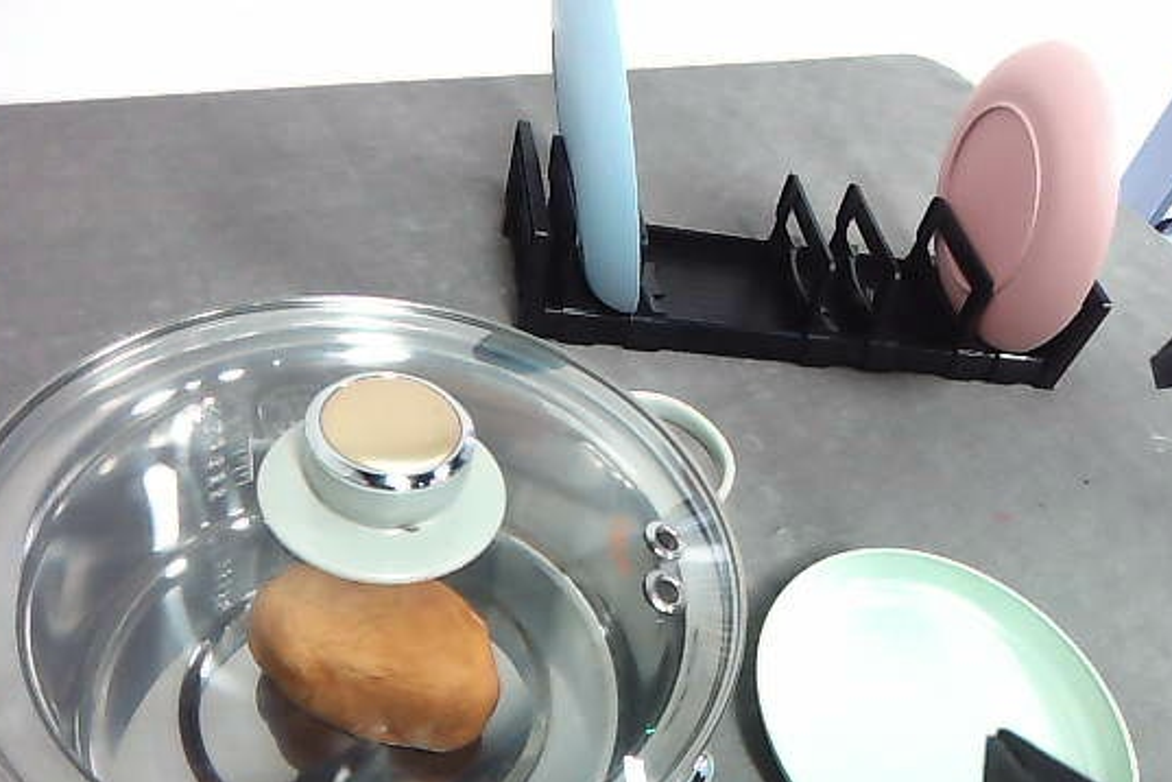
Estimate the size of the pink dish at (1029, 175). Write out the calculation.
Actual span ≈ 19.3 cm
Edges: (1027, 49), (1027, 350)
Span in the image = 350 − 49 = 301 px
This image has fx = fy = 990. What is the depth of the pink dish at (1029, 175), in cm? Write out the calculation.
Distance = focal length × actual span / span in the image = 990 × 19.3 / 301 = 63.5 cm
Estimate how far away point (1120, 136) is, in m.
0.611
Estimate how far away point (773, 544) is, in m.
0.574
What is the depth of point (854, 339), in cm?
68.2
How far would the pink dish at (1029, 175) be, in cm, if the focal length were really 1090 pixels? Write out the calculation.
Distance = focal length × actual span / span in the image = 1090 × 19.3 / 301 = 69.9 cm
